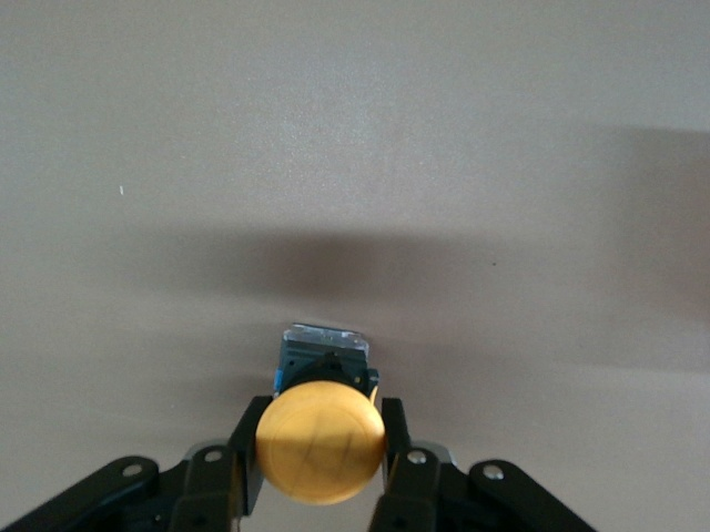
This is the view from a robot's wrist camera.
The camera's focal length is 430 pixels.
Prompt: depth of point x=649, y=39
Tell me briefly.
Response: It's 18.4 centimetres away.

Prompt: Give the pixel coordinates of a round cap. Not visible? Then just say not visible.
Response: x=320, y=442

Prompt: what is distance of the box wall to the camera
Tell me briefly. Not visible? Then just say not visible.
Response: not visible

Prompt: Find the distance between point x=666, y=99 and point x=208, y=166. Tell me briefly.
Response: 20.5 centimetres

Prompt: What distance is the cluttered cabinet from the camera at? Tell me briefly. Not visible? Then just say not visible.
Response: not visible

